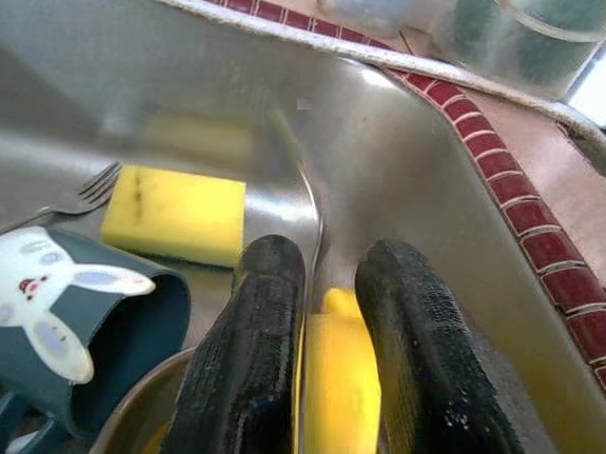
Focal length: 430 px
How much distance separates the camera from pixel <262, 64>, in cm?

27.9 centimetres

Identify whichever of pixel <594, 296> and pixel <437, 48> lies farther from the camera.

pixel <437, 48>

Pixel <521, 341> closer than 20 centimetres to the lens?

yes

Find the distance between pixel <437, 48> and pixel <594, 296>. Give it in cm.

18.7 centimetres

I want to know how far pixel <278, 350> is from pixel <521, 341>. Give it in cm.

13.8 centimetres

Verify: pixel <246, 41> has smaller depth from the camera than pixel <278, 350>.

no

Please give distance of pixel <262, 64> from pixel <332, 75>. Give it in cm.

4.6 centimetres

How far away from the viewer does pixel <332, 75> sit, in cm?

28.2 centimetres

